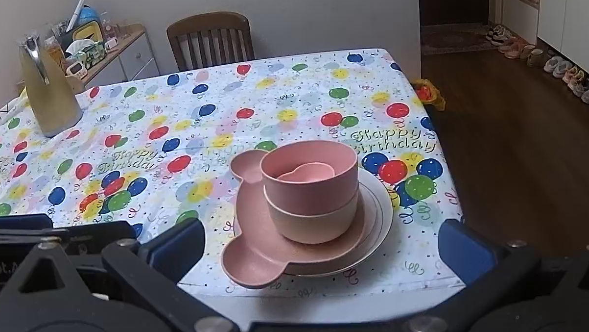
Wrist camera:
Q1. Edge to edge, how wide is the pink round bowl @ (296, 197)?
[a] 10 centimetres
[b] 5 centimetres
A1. [a] 10 centimetres

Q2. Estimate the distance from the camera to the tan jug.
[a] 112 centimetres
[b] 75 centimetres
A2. [b] 75 centimetres

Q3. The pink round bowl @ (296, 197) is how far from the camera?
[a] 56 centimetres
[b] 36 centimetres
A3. [b] 36 centimetres

